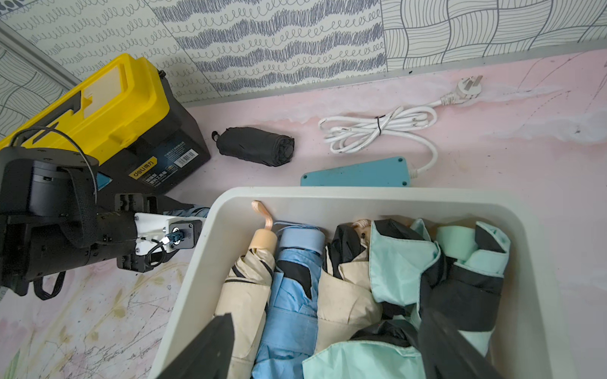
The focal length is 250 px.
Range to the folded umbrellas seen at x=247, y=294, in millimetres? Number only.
248

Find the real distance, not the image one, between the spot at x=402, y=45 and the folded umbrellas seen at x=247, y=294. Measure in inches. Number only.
18

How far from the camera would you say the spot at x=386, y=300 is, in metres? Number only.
0.23

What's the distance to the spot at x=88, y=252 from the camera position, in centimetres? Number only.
31

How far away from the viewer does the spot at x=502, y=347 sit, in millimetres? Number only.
206

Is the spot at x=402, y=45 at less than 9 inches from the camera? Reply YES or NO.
NO

